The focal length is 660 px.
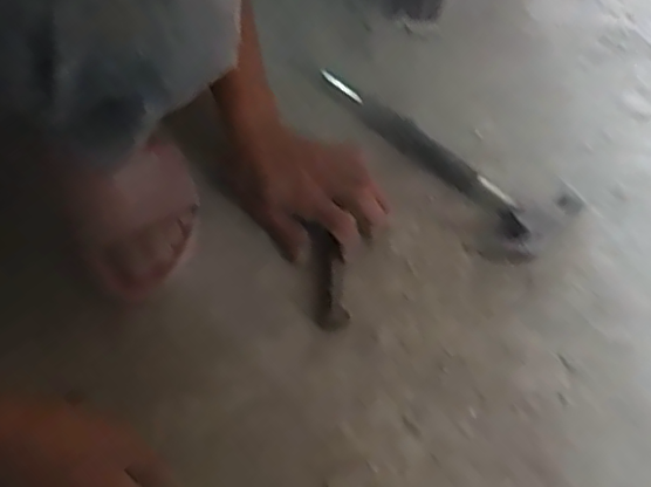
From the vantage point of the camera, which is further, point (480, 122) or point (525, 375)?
point (480, 122)

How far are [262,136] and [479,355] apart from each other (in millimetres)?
258

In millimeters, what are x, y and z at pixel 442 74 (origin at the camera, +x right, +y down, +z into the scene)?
(124, -180, 706)

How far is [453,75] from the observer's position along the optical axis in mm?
704

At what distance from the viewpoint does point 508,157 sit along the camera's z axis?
25.28 inches

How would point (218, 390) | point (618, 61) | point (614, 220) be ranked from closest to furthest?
point (218, 390), point (614, 220), point (618, 61)

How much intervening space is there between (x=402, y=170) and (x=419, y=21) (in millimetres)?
186

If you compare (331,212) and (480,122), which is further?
(480,122)

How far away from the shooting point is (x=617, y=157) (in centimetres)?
66.0

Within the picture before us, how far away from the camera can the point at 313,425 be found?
0.51m

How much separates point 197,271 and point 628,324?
37.2 cm

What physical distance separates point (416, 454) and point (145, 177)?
321mm

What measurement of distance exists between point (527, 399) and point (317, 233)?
0.22 m

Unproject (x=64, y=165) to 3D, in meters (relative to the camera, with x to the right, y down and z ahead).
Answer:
(-0.222, -0.066, 0.564)

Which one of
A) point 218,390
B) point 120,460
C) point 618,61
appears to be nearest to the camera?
point 120,460

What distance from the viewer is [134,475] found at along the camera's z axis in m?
0.40

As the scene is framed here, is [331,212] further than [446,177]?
No

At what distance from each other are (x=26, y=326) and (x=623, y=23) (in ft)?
2.31

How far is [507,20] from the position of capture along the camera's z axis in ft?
2.52

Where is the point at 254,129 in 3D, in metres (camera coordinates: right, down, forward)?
(-0.060, -0.097, 0.563)

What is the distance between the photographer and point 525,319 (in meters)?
0.56

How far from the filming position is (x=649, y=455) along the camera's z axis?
1.666 ft

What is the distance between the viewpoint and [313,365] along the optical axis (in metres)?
0.54
